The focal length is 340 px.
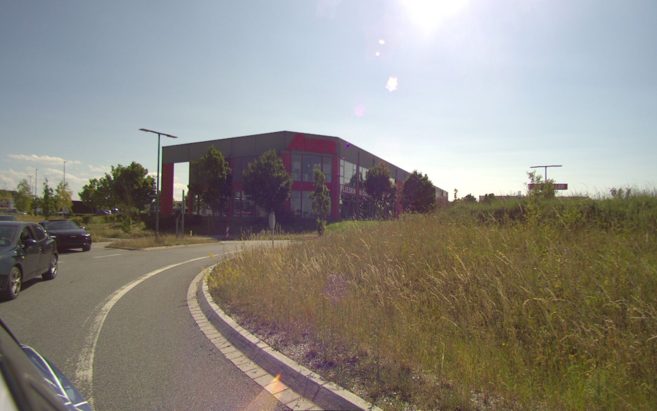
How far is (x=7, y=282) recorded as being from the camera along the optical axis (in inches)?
250

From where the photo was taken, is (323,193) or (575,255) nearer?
(575,255)

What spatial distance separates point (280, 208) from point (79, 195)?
3083 cm

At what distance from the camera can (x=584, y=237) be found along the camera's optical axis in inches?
262

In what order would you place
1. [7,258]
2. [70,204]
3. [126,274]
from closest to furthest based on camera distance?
1. [7,258]
2. [126,274]
3. [70,204]

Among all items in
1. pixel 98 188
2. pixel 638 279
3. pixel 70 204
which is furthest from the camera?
pixel 70 204

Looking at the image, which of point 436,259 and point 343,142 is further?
point 343,142

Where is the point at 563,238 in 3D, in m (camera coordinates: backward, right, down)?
(-6.51, 4.57, 0.64)

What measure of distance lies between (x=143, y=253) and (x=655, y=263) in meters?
17.8

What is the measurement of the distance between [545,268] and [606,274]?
3.18ft

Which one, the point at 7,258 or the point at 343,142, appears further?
the point at 343,142

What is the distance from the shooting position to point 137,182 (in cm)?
4276

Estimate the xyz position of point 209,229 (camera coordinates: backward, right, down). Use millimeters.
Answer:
(-38719, -12897, 2787)

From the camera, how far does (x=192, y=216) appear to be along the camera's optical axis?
4251cm

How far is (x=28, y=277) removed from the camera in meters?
7.11

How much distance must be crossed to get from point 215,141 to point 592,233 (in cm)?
4741

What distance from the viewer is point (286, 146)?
140 ft

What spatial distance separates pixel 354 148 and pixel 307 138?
374 inches

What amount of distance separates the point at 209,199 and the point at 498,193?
32.6 m

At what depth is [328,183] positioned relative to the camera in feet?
151

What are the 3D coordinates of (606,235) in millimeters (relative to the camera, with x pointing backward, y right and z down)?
(-6539, 5432, 572)

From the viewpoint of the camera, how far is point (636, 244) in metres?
5.19

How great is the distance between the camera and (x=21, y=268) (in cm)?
674
